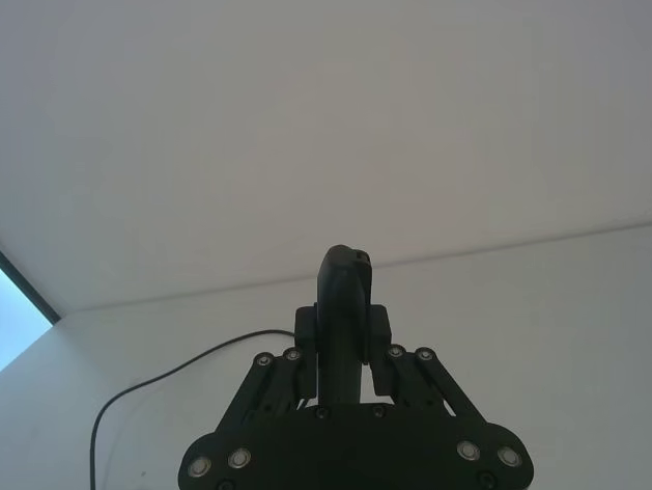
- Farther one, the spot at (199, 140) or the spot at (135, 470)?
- the spot at (199, 140)
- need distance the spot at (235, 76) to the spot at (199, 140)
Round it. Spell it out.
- eleven centimetres
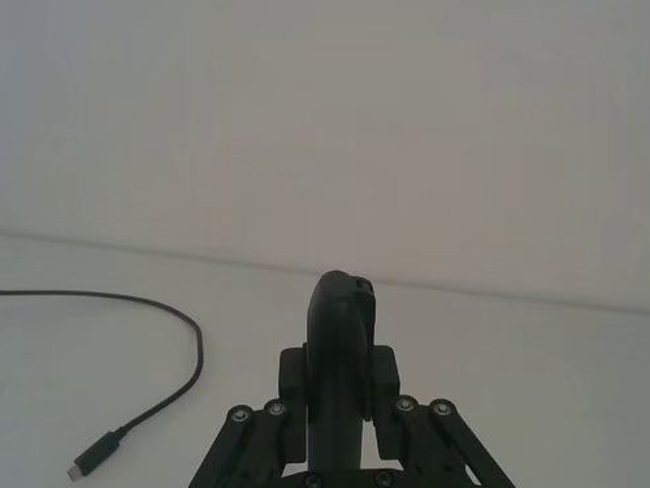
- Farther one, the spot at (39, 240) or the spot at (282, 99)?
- the spot at (39, 240)
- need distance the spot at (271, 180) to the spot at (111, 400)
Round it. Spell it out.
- thirty centimetres
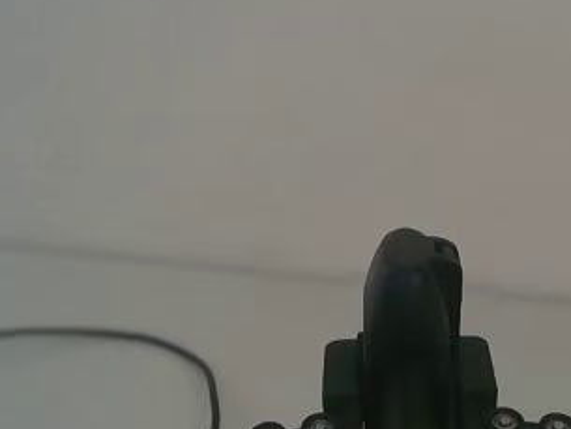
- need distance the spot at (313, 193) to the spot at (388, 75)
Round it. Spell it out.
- twelve centimetres
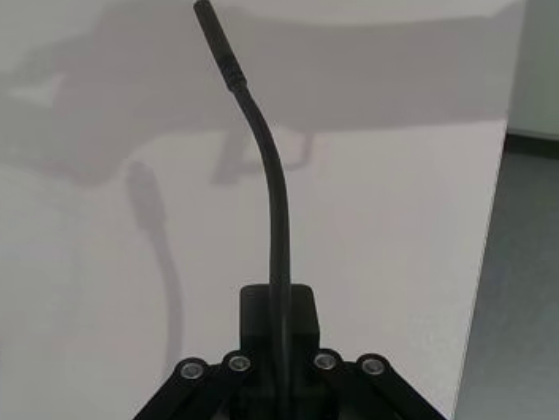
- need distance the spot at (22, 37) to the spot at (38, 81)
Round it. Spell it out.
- four centimetres
